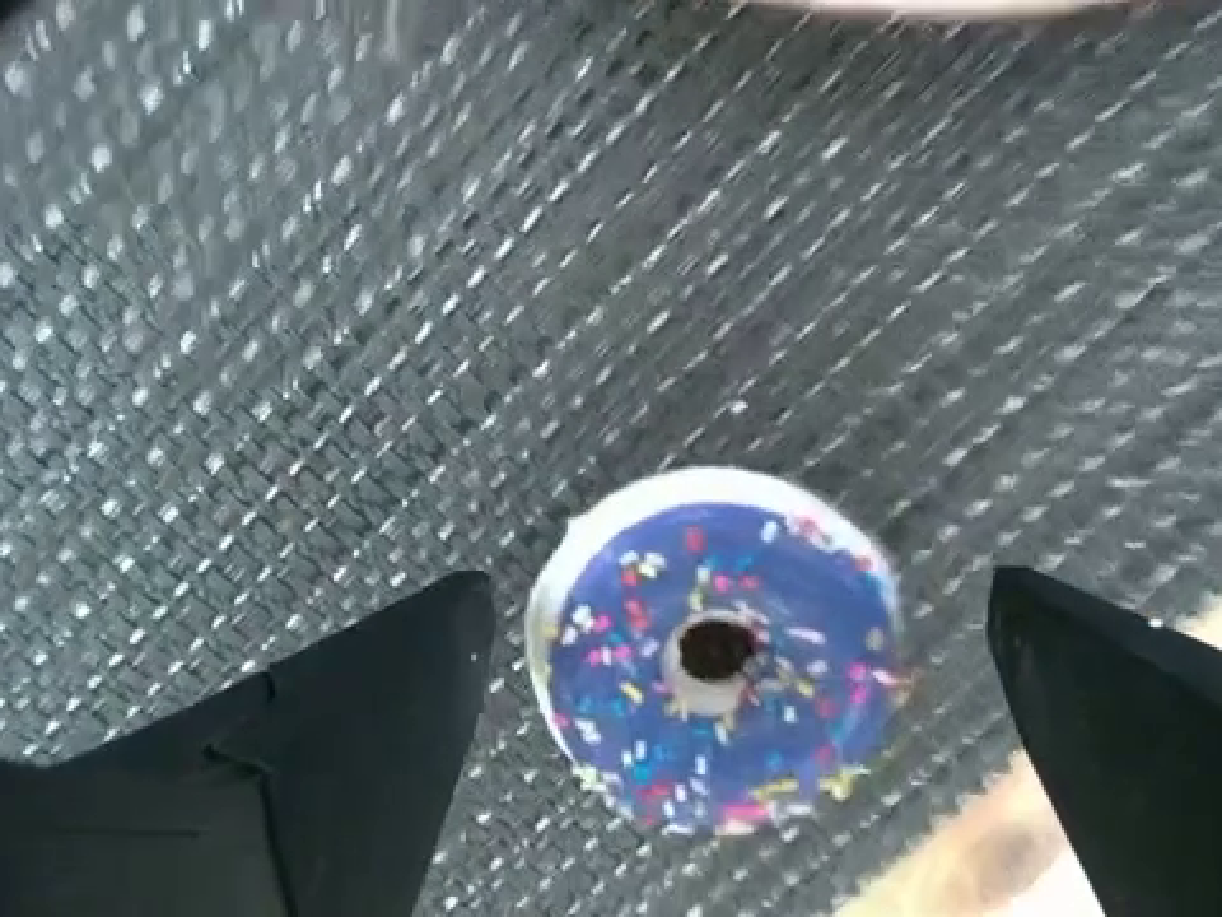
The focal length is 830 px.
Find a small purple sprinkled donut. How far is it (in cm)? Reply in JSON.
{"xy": [714, 648], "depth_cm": 10.7}
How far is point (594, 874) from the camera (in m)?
0.135
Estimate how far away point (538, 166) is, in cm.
10.8
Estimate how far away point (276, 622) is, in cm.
12.2
